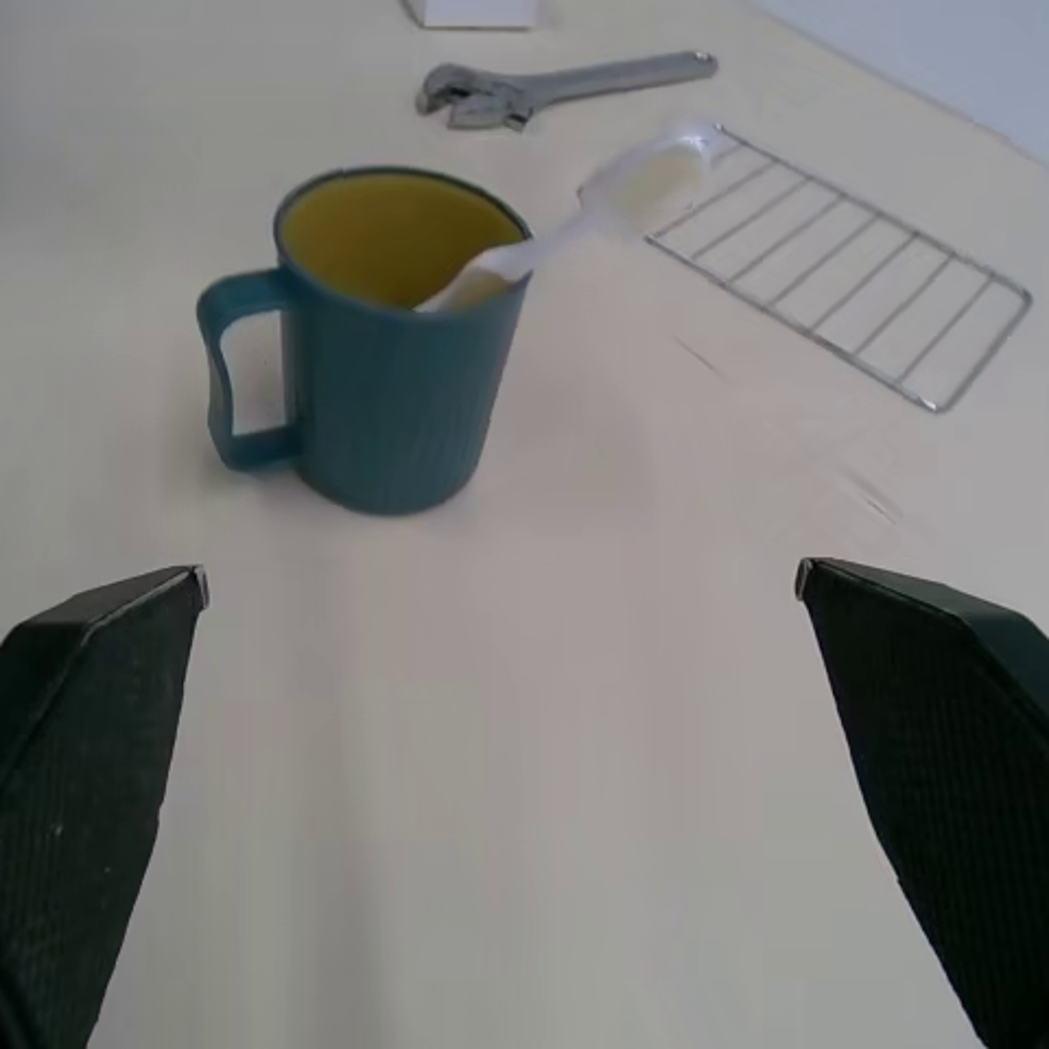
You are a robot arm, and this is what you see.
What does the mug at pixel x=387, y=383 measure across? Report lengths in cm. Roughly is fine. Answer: 9 centimetres.
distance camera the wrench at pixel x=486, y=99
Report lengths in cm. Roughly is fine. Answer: 51 centimetres.
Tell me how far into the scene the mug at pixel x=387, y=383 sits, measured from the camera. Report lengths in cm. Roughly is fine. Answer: 26 centimetres.
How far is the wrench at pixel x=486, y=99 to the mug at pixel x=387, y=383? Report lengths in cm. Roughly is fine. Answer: 32 centimetres.
